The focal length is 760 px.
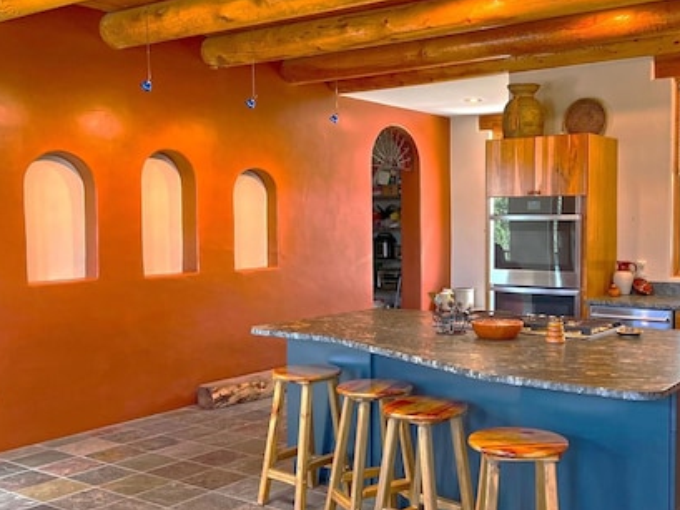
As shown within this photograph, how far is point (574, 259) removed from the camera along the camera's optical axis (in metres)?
5.23

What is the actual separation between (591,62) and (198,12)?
2.86 m

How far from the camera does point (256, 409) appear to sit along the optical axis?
5726 mm

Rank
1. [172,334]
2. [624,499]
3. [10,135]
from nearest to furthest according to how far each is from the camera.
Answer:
[624,499], [10,135], [172,334]

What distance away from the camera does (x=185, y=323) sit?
5.82 metres

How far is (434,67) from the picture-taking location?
593 cm

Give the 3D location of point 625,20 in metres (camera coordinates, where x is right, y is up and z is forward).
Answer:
(1.70, 1.40, 4.38)

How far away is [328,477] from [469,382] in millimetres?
1248

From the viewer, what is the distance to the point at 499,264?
5.63 meters

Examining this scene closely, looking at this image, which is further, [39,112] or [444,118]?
[444,118]

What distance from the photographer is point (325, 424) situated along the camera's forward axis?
391cm

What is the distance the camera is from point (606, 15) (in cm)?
447

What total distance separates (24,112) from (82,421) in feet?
6.59

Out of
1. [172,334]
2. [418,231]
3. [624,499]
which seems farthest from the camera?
[418,231]

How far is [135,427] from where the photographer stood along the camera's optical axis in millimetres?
5305

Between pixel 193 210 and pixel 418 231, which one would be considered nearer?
pixel 193 210

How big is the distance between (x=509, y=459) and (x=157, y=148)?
395 cm

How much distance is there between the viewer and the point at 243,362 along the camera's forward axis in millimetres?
6281

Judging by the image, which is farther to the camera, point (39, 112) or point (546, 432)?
point (39, 112)

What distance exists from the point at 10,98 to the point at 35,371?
1.67m

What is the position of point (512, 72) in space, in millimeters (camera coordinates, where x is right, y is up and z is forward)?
(1377, 1459, 5955)

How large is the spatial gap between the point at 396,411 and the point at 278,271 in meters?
3.73

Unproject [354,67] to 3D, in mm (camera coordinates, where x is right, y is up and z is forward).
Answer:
(122, 1475, 5986)
